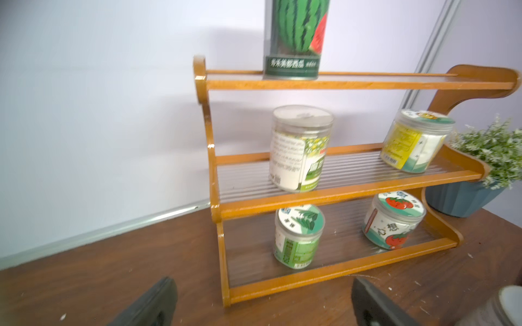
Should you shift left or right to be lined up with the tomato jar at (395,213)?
right
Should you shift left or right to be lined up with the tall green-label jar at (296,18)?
right
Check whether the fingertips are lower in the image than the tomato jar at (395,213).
yes
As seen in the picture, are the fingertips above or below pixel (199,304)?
above
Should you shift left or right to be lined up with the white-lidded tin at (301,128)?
right
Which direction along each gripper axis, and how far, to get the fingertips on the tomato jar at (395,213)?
right 0.241 m, then down 0.116 m, then forward 0.202 m
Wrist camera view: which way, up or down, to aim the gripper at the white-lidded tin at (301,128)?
up
